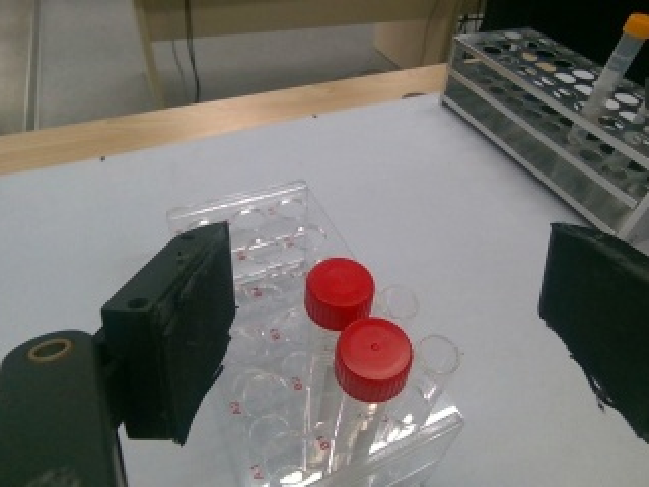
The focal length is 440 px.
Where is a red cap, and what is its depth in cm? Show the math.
Position in the image: (374, 354)
Edge pixels: (374, 317), (374, 400)
Size in the image = 400 - 317 = 83 px
Physical size ≈ 2.2 cm
Depth = focal length * physical size / size in the image = 440 * 2.2 / 83 = 11.7 cm
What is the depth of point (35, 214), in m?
0.32
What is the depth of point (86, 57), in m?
2.02
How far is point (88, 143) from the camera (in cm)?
42.0
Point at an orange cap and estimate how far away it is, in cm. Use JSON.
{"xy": [641, 25], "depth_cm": 33.0}
